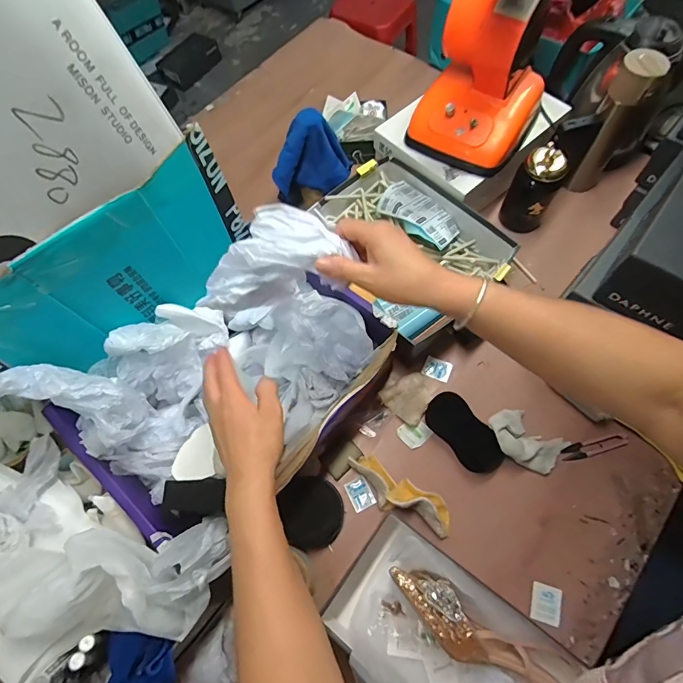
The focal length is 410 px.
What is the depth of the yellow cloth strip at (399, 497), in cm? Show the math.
Edge pixels: (348, 462), (450, 523)
Physical span ~ 17.4 cm
Apparent span = sqrt((450 - 348)**2 + (523 - 462)**2) = 119 px
Distance = focal length * physical span / apparent span = 410 * 17.4 / 119 = 59.9 cm
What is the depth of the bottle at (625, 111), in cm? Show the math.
Edge pixels: (652, 49), (583, 192)
Physical span ~ 28.3 cm
Apparent span = sqrt((652 - 583)**2 + (192 - 49)**2) = 159 px
Distance = focal length * physical span / apparent span = 410 * 28.3 / 159 = 73.0 cm
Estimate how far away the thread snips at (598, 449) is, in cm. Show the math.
Edge pixels: (561, 455), (628, 440)
Physical span ~ 10.4 cm
Apparent span = sqrt((628 - 561)**2 + (455 - 440)**2) = 69 px
Distance = focal length * physical span / apparent span = 410 * 10.4 / 69 = 61.8 cm
